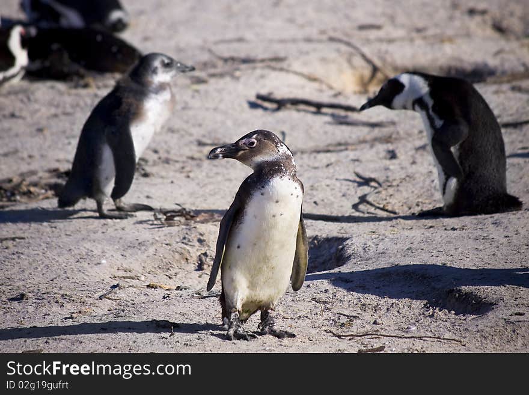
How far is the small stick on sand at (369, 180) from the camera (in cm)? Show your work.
Edges: (354, 175), (382, 184)
True span ≈ 24.5 cm
Span in pixels = √((382 - 354)² + (184 - 175)²) = 29 px
Focal length ≈ 1440 px
Depth = focal length × true span / span in pixels = 1440 × 24.5 / 29 = 1216.6 cm
